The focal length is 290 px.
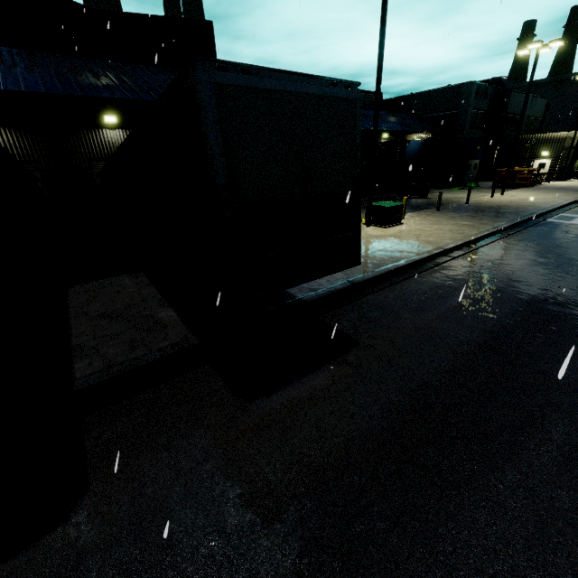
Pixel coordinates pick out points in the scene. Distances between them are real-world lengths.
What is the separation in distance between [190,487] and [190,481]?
0.23 ft

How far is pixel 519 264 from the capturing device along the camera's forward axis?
10031mm

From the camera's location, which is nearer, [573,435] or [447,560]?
[447,560]

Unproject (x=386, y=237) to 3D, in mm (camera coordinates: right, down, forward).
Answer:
(4359, -2332, 12977)

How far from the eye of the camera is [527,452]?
12.4 ft

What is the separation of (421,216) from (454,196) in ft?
37.2

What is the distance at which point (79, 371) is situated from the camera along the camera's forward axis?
17.0ft

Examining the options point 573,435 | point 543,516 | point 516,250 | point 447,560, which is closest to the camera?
point 447,560

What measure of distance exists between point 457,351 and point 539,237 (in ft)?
37.4

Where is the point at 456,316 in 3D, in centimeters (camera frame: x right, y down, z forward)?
(405, 67, 698)

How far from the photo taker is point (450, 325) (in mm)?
6625

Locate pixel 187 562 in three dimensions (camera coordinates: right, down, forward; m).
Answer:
(-1.01, 2.71, 2.87)

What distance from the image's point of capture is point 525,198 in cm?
2194

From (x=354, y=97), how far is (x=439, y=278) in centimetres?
659

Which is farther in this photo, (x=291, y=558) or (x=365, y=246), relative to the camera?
(x=365, y=246)

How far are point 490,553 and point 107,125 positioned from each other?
19621mm

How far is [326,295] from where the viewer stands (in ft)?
25.3

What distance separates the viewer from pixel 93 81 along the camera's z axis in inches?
425

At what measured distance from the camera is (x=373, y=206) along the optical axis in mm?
14781

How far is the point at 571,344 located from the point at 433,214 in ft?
43.3

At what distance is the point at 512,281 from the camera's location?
874 cm

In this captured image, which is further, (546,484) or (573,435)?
(573,435)

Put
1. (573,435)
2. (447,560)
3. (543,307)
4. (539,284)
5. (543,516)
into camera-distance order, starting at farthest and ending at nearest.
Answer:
(539,284) → (543,307) → (573,435) → (543,516) → (447,560)
